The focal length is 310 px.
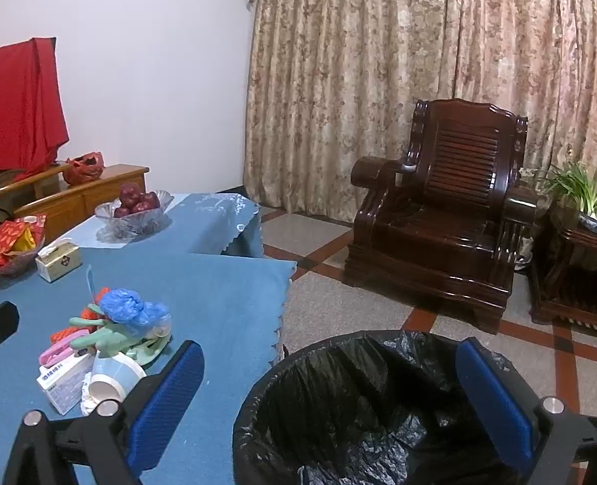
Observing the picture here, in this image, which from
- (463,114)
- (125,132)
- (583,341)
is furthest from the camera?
(125,132)

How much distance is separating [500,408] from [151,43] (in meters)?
2.433

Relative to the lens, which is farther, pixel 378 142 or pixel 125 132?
pixel 378 142

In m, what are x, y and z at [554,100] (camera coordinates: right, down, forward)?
(1.463, -0.860, 1.222)

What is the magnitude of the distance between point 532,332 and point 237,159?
2.590 m

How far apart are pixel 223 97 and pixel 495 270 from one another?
2375 mm

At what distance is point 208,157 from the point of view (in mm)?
2468

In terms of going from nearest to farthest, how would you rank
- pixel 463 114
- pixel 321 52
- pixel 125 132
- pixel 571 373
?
pixel 571 373, pixel 463 114, pixel 125 132, pixel 321 52

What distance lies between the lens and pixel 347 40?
6.389 feet

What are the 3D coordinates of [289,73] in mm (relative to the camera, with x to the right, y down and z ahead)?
(-98, -1377, 2285)

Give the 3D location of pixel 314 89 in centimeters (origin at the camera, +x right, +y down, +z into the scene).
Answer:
(10.3, -118.0, 220.8)

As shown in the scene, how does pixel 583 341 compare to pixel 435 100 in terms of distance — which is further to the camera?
pixel 435 100

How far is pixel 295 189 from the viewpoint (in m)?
2.579

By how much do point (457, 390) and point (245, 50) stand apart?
291.4 cm

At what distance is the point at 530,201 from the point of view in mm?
937

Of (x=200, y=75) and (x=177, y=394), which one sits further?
(x=200, y=75)

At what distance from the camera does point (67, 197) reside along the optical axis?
1230mm

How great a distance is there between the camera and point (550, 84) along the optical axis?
122.4cm

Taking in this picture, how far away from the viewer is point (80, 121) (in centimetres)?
146.8

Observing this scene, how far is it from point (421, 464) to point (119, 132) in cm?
222.5

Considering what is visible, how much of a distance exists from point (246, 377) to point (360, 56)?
7.340ft

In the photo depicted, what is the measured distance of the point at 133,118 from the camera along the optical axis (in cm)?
179.6

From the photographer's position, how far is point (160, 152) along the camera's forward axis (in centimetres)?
206.6
